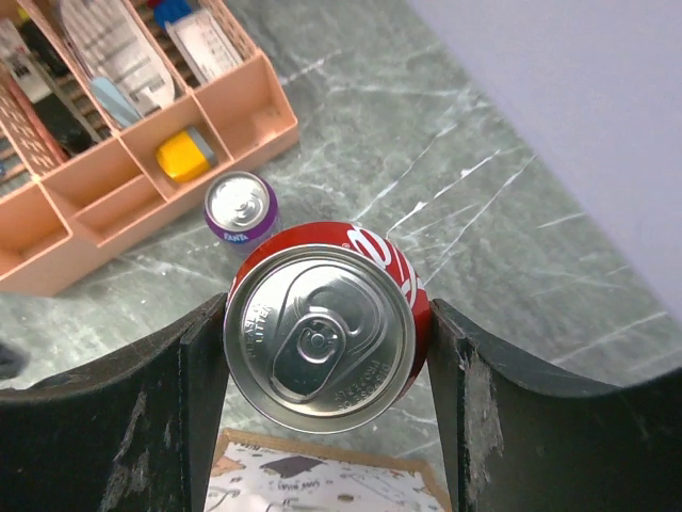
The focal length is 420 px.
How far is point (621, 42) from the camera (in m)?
0.352
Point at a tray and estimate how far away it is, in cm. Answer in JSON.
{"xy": [128, 171], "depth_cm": 44.3}
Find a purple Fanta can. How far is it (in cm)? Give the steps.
Pixel: (241, 209)
Opposite edges: (216, 234), (267, 183)
Size in the image = sqrt((267 - 216)**2 + (234 - 183)**2) = 72 px
True size ~ 6.3 cm
Depth = focal length * true size / size in the image = 420 * 6.3 / 72 = 36.8 cm
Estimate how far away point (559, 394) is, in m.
0.060
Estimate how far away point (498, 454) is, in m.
0.080
